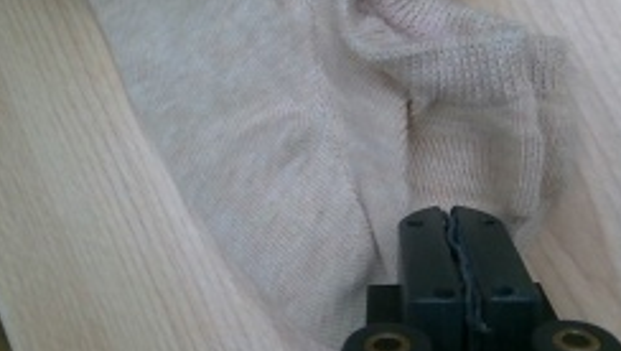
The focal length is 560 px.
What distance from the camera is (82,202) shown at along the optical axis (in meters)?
0.136

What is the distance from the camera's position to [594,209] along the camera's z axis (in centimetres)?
10.6

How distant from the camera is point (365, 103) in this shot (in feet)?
0.389

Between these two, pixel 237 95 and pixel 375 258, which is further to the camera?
pixel 237 95

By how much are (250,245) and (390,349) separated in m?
0.068

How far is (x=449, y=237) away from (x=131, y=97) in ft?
0.293

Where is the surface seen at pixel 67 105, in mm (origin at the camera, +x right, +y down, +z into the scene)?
(-56, -16, 143)

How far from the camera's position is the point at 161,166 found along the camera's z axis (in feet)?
0.436

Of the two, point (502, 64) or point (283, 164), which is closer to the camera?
point (502, 64)

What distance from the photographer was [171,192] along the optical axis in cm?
13.1

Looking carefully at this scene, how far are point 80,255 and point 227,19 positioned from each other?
2.51 inches

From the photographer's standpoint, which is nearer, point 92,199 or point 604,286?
point 604,286

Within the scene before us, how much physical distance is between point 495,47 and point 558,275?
0.047m

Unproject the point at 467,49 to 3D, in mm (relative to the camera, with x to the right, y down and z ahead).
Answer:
(29, -23, 99)

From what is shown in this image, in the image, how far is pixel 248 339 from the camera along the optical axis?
11.9 cm

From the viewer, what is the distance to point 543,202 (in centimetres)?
10.5

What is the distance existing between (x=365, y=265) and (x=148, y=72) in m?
0.072

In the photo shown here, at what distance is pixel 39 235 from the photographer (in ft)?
0.449

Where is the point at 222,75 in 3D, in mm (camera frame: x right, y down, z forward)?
(-19, -23, 134)

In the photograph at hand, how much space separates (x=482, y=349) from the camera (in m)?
0.061
